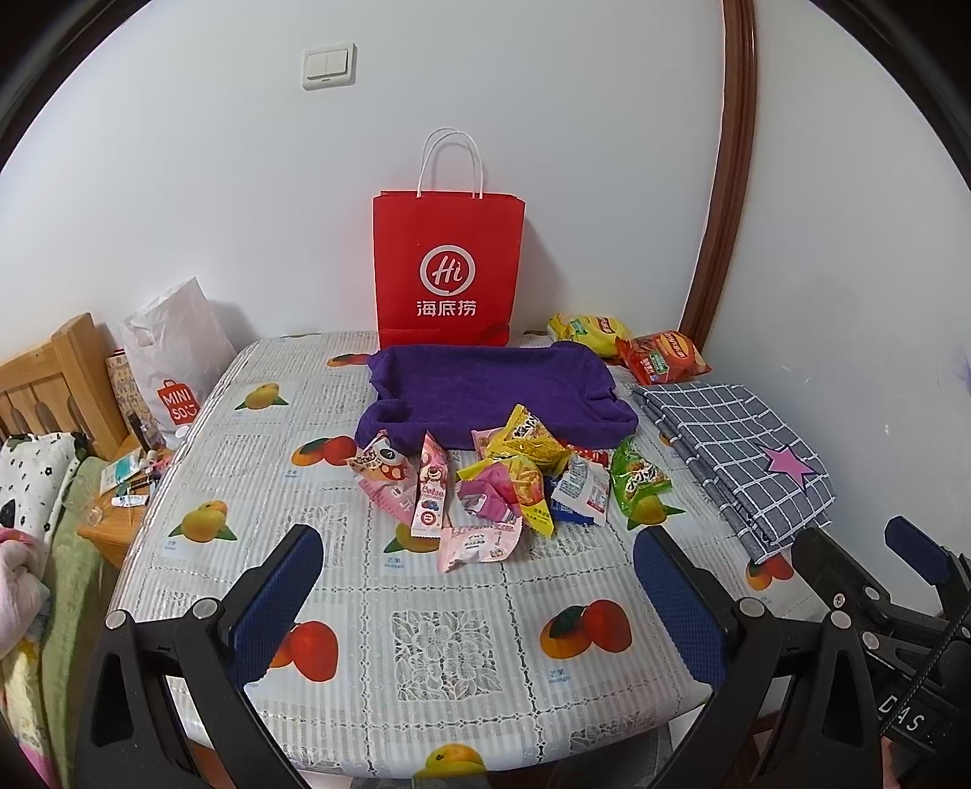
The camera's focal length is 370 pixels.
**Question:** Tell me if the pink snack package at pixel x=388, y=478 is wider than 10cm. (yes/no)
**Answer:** No.

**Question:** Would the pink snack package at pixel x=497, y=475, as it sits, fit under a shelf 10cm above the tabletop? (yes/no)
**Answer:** Yes.

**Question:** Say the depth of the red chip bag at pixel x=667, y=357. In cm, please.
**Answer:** 60.6

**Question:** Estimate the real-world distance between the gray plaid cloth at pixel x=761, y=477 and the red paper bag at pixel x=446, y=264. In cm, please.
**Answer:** 54.3

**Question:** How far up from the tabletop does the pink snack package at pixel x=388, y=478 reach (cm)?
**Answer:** 6.4

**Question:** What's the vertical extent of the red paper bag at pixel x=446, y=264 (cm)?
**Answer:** 25.8

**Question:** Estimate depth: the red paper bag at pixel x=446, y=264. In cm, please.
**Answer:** 53.0

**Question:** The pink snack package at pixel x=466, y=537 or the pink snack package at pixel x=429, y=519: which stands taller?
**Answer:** pink snack package at pixel x=466, y=537

